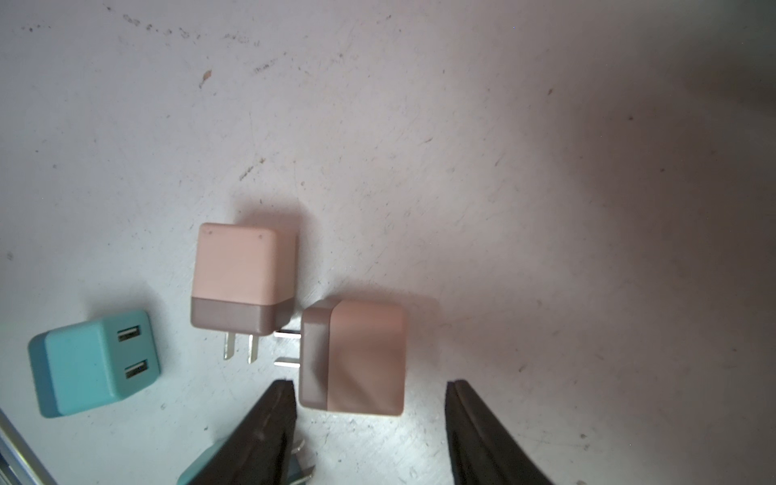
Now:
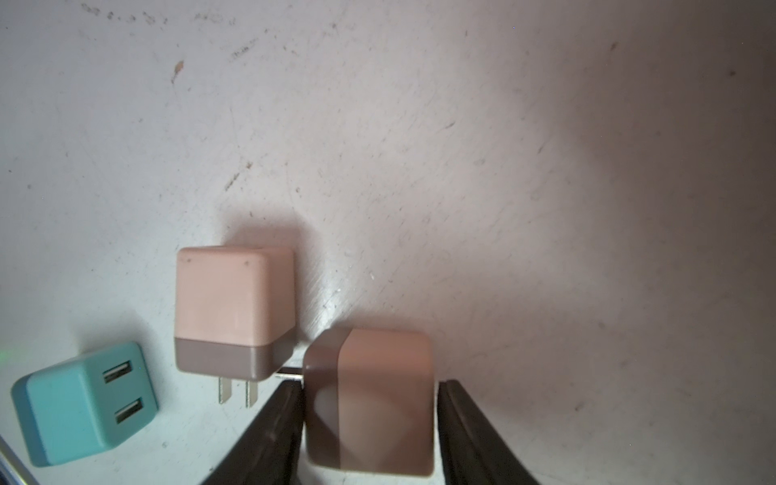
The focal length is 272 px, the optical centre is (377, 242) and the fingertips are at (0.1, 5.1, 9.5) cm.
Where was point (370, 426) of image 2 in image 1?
[353, 376]
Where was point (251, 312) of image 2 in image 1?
[261, 277]
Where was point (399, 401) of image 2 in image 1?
[378, 357]
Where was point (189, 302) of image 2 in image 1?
[208, 268]
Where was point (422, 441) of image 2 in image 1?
[395, 388]
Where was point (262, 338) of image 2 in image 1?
[269, 299]
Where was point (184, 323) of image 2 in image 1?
[201, 285]
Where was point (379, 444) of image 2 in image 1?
[360, 389]
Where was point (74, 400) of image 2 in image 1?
[90, 354]
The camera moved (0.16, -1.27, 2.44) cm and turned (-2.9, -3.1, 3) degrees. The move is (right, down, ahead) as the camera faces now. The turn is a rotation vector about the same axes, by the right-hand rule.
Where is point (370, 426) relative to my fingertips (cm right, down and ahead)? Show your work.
In image 1: (353, 376)
Lens distortion: small
Corrected for the turn = (353, 376) rotated by (2.9, 3.1, -3) degrees = (375, 360)
Shift in y = 360 - 426 = -66 px
Pixels from centre = 360 - 242 = 118 px
Depth = (focal length · move down - pixels from centre · move ahead) / shift = (272 · (-1.27) - 118 · 2.44) / (-66) = (-345.44 - 287.92) / (-66) = -633.36 / (-66) = 9.6 cm
Right of the camera ≈ -0.2 cm
Down from the camera ≈ 6.1 cm
From the fingertips = (right, down, depth) - fingertips = (-0.2, 6.1, 9.6) - (0.1, 5.1, 9.5) = (-0.3, 1.0, 0.1) cm
Between the fingers? yes
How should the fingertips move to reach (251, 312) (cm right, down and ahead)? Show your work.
In image 1: (261, 277)
Lens distortion: small
Corrected for the turn = (261, 277) rotated by (2.9, 3.1, -3) degrees = (280, 268)
Shift in y = 268 - 312 = -44 px
Pixels from centre = 268 - 242 = 26 px
Depth = (focal length · move down - pixels from centre · move ahead) / shift = (272 · (-1.27) - 26 · 2.44) / (-44) = (-345.44 - 63.44) / (-44) = -408.88 / (-44) = 9.3 cm
Right of the camera ≈ -4.3 cm
Down from the camera ≈ 2.2 cm
From the fingertips = (right, down, depth) - fingertips = (-4.3, 2.2, 9.3) - (0.1, 5.1, 9.5) = (-4.4, -2.9, -0.2) cm
Between the fingers? no
